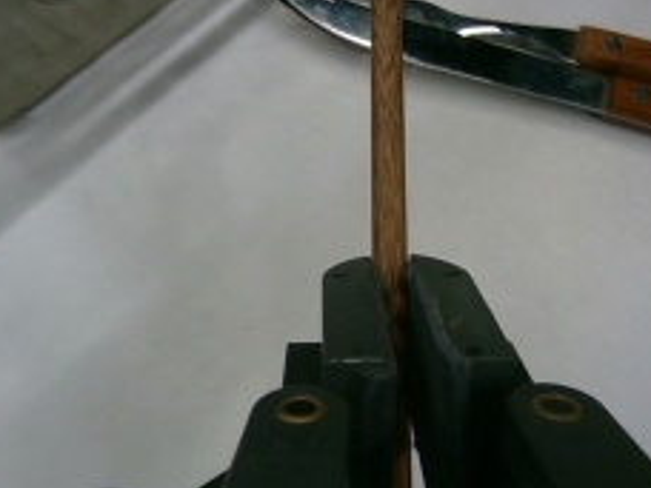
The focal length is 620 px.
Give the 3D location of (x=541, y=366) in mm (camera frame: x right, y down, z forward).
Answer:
(61, 35, 172)

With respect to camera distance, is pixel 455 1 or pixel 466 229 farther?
pixel 455 1

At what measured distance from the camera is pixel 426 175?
19.2 cm

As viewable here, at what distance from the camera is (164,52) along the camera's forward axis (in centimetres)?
20.4

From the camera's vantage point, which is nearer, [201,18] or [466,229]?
[466,229]

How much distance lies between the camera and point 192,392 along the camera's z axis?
167mm

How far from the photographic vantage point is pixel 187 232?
7.19 inches

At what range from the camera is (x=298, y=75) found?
203mm

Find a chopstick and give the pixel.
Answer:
[386,95]

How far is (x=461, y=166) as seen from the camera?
193 mm

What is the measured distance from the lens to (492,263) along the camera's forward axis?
0.182m

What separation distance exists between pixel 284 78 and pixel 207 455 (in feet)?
0.388

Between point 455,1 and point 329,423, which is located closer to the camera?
point 329,423

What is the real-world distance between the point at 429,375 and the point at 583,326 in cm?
11.2

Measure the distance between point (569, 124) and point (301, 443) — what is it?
6.72 inches

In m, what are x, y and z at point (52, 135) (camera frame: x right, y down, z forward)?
(-0.084, -0.033, 0.193)

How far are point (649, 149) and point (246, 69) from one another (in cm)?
13.3

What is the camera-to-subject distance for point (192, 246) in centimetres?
18.1
